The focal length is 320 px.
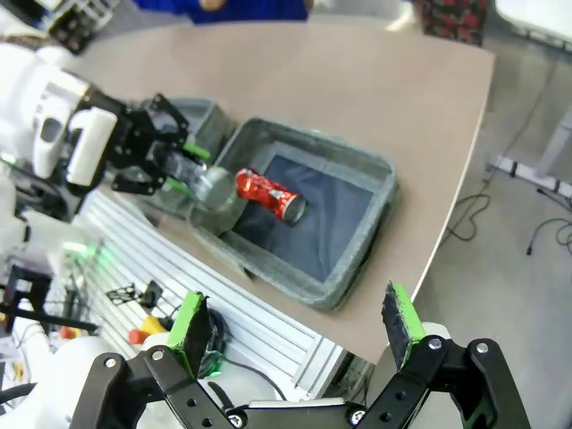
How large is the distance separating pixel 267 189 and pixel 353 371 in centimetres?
97.7

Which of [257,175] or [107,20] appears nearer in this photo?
[257,175]

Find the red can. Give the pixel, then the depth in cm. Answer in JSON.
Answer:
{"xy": [269, 196], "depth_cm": 51.1}

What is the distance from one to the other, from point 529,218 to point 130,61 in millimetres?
1739

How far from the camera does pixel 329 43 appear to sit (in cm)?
64.1

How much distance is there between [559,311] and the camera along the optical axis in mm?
971

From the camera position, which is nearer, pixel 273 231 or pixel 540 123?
pixel 273 231

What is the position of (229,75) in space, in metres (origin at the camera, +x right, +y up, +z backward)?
(-0.140, 0.356, -0.737)

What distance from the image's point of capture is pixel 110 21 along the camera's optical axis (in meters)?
3.976

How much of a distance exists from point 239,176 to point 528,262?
1.252 metres

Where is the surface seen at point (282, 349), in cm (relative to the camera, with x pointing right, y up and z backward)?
(-0.7, -25.6, -61.9)

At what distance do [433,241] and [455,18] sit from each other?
2.979 ft

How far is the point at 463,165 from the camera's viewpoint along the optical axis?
454mm

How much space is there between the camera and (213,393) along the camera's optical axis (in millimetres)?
466

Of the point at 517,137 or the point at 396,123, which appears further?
the point at 517,137

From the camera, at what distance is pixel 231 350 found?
0.659 m

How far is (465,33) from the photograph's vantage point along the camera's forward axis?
89.3 cm

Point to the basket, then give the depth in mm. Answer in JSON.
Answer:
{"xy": [375, 210], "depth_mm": 410}

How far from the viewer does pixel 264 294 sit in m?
0.520
